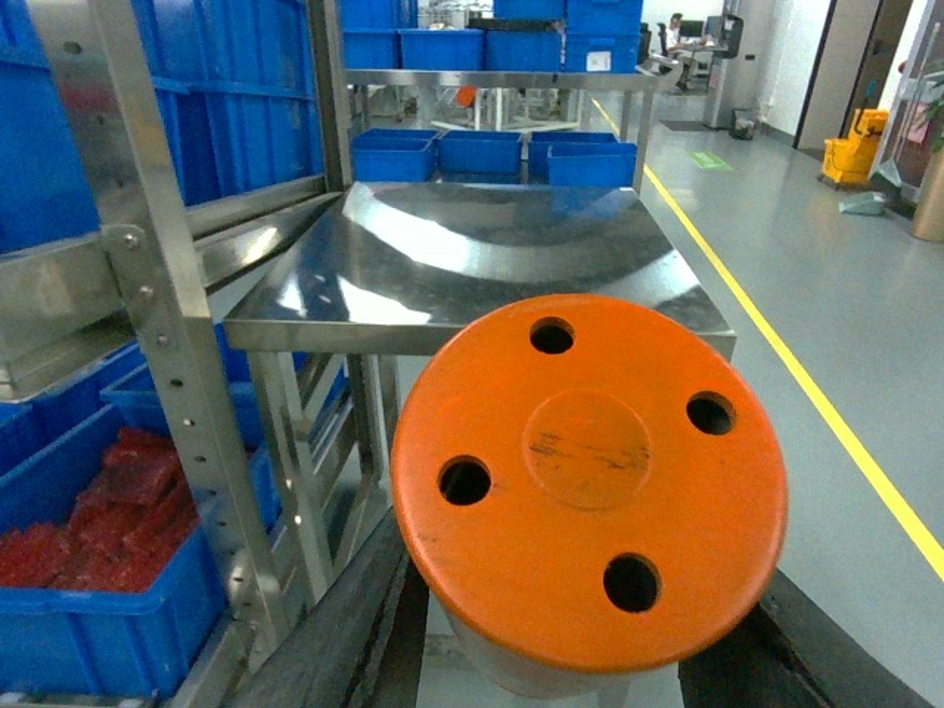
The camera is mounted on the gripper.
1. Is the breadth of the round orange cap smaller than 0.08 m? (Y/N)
Y
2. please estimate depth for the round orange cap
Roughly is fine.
The depth is 0.06 m.
